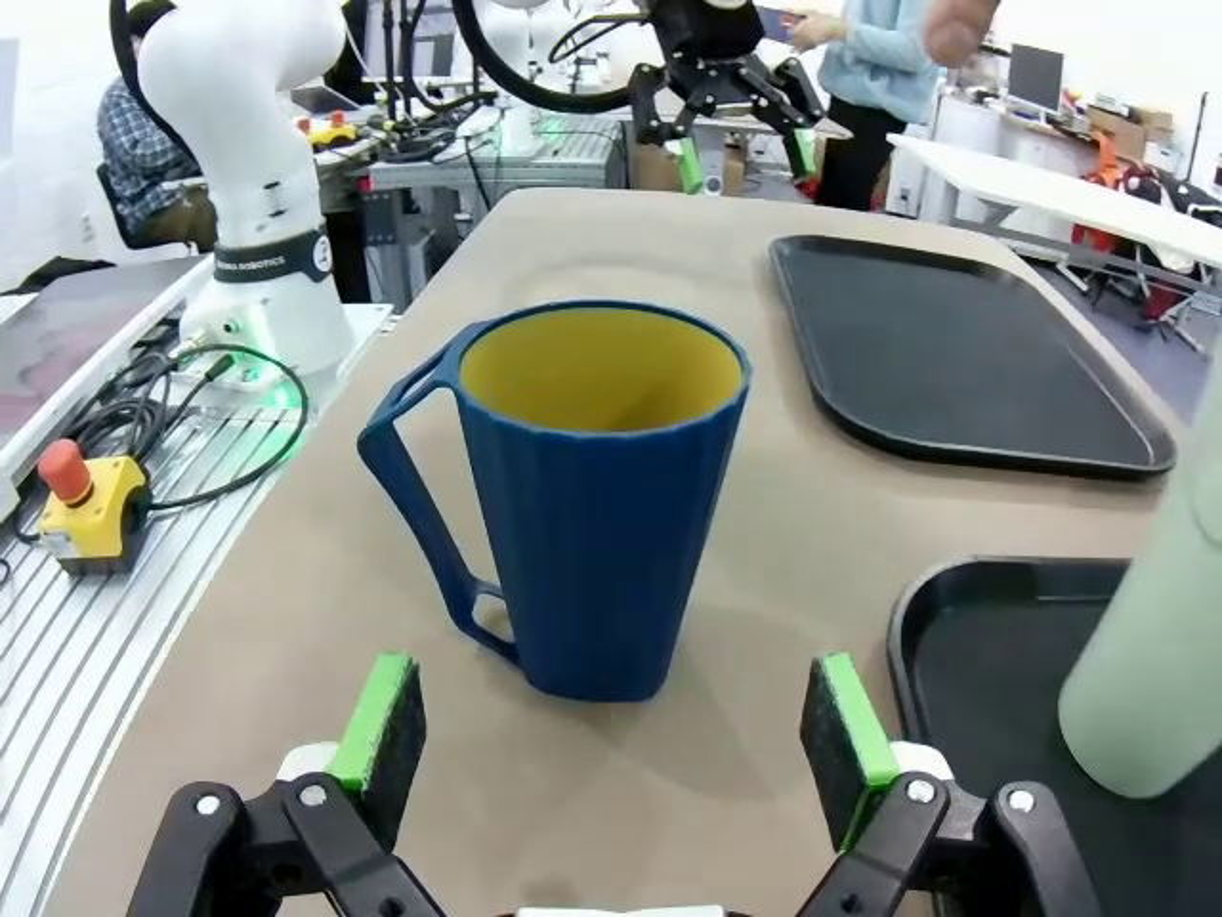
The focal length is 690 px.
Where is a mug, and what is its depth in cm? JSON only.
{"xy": [602, 497], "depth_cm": 15.9}
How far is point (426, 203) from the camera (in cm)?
214.6
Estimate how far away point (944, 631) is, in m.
0.249
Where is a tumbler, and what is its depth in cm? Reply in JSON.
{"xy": [1165, 652], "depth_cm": 15.4}
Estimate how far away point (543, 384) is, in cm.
21.2
